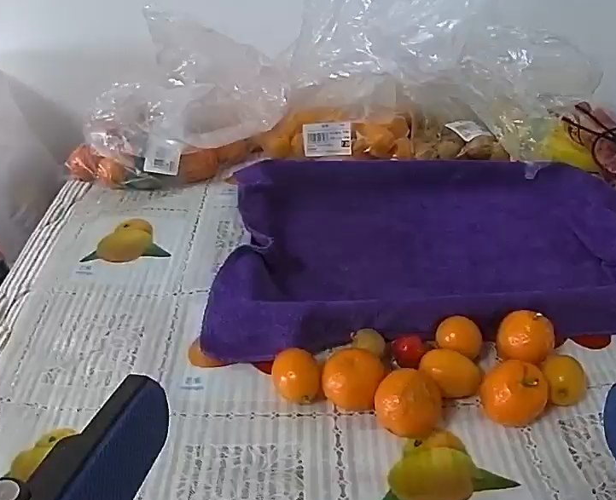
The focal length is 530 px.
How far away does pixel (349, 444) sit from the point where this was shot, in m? ~0.312 m
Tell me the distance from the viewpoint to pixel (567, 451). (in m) ~0.289 m
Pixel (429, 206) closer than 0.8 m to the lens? Yes
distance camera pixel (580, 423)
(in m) ~0.305 m
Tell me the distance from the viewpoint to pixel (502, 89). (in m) ~0.453 m
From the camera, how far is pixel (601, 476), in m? ~0.266 m
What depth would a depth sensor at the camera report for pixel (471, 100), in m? ~0.519 m
